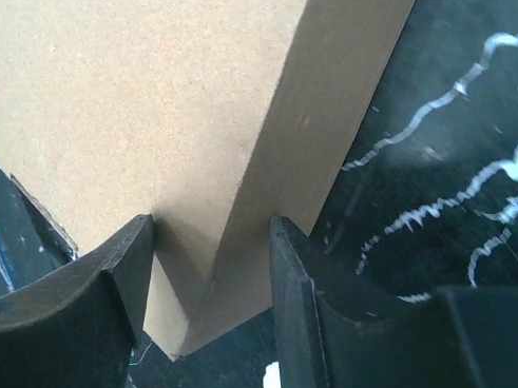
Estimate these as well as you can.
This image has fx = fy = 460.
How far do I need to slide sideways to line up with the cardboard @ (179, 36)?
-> 8 millimetres to the left
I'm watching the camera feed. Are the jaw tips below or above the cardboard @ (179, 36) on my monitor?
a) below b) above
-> a) below
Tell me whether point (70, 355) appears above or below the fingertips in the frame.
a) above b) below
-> b) below
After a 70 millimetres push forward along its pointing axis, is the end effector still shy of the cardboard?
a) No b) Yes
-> a) No
